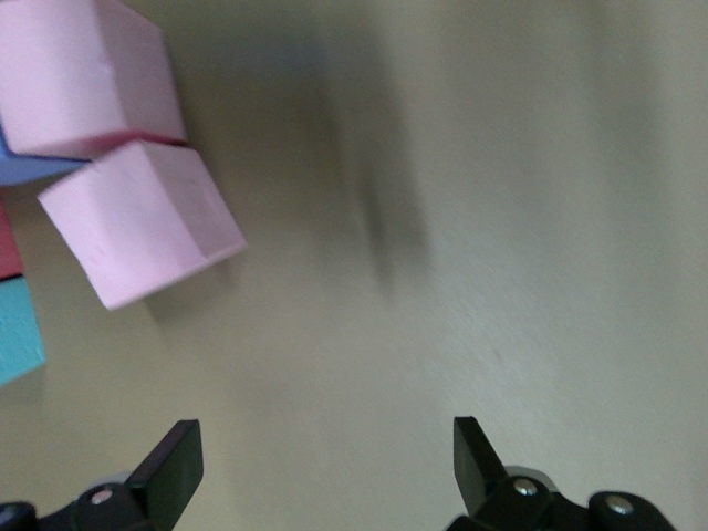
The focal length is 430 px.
The z-distance from the camera to point 232,218 is 10 in.
Point 643,269 is at a depth of 10 in.
The distance between the lens and point 385,509 is 11 in.
